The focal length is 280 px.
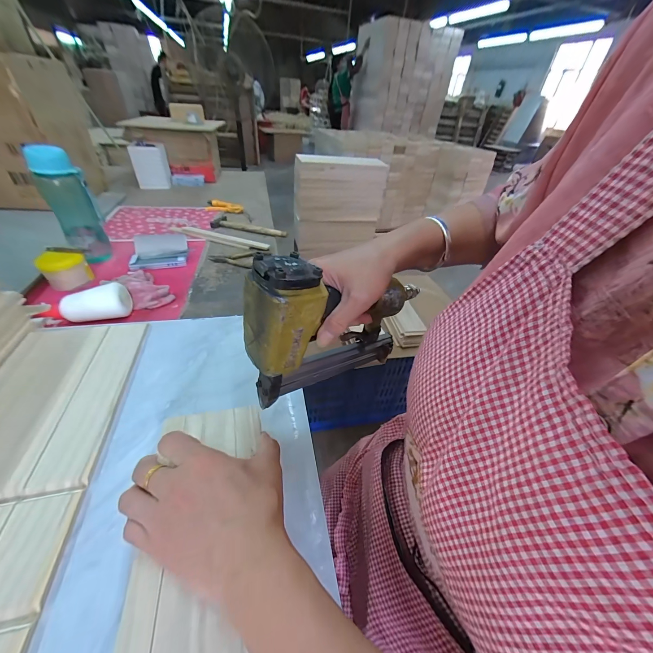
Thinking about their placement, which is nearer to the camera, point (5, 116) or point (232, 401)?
point (232, 401)

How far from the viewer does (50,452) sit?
324mm

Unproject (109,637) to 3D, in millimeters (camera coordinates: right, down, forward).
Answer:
(-173, 247, 223)

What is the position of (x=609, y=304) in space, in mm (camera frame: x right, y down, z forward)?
(125, -10, 124)

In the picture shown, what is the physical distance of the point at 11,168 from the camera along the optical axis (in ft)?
2.55

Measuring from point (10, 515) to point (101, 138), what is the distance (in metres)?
2.11

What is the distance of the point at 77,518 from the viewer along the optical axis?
0.28 m

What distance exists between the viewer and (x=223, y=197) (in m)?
1.35

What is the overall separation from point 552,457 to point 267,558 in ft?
0.60

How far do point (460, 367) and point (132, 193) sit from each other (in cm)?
133.8

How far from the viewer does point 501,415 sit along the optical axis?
0.14 metres

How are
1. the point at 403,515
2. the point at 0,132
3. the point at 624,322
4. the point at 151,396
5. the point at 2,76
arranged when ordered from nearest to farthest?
the point at 624,322, the point at 403,515, the point at 151,396, the point at 2,76, the point at 0,132

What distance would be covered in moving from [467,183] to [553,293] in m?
2.51

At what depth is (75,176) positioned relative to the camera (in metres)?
0.59

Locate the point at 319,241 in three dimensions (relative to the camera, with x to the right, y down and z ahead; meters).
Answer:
(-0.026, -0.300, 0.996)

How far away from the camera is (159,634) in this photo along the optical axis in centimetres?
18.9

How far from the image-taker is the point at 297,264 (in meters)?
0.23

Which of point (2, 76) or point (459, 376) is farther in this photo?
point (2, 76)

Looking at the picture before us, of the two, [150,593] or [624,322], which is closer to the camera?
[624,322]

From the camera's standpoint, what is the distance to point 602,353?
0.13 meters

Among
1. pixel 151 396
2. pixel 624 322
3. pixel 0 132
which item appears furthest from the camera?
pixel 0 132

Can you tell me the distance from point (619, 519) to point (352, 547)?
1.142ft

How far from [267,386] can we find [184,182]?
125.3 cm
